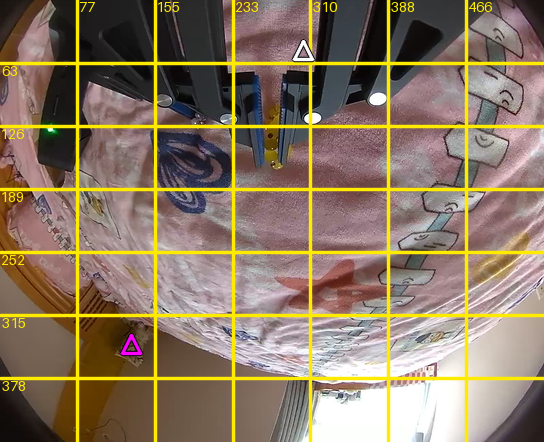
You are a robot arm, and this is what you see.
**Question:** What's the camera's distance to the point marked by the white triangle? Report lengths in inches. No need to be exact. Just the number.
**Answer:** 5

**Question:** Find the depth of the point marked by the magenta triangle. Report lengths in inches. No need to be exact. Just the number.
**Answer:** 46

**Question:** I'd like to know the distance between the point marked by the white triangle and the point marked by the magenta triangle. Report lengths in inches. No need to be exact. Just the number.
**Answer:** 81

